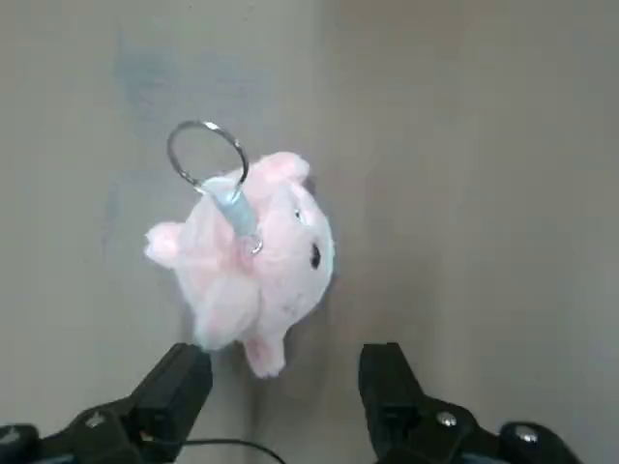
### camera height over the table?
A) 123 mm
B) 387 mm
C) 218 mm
C

